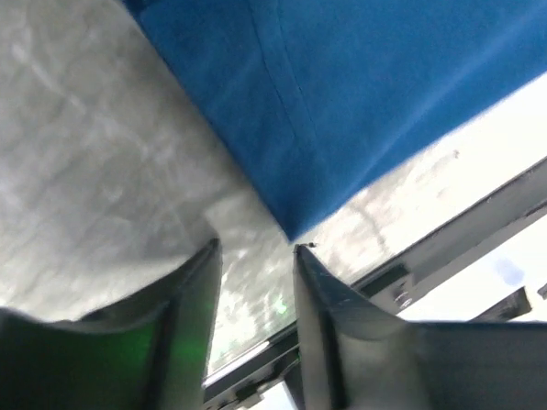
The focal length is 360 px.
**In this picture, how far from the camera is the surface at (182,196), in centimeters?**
12 centimeters

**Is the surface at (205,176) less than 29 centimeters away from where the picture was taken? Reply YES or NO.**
YES

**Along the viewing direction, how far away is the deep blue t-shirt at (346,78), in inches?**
4 inches

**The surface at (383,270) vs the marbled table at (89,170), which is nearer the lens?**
the marbled table at (89,170)

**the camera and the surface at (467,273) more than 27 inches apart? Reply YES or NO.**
NO

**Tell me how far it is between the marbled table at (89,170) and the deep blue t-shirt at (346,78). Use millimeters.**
81 millimeters

